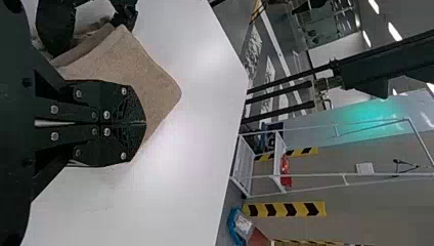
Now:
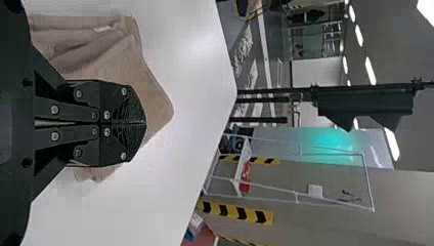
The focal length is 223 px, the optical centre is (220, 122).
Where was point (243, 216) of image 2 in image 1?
[292, 212]
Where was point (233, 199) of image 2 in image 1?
[278, 196]
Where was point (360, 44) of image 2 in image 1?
[377, 11]
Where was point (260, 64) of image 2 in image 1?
[275, 59]
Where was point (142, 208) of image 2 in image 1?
[168, 184]
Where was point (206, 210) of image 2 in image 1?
[253, 214]
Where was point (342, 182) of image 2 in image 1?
[393, 154]
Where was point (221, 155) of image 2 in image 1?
[256, 156]
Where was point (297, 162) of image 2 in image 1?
[337, 144]
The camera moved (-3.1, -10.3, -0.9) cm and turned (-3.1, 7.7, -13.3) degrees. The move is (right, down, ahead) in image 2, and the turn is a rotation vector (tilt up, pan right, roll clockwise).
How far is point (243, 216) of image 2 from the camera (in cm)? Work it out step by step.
In image 1: (292, 212)
Lens distortion: small
Corrected for the turn = (292, 212) rotated by (3.1, -7.7, 13.3) degrees = (239, 206)
Shift in y = 206 − 216 = -10 px
Pixels from centre = 206 − 122 = 84 px
Depth = (focal length × move down − pixels from centre × move ahead) ÷ shift = (223 × (-10.3) − 84 × (-0.9)) ÷ (-10) = (-2296.9 − (-75.6)) ÷ (-10) = -2221.3 ÷ (-10) = 222.1 cm
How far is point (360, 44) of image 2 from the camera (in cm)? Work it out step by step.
In image 1: (377, 11)
Lens distortion: small
Corrected for the turn = (377, 11) rotated by (3.1, -7.7, 13.3) degrees = (359, 40)
Shift in y = 40 − 44 = -4 px, too small to triangulate
Estimated depth ≈ 626.9 cm
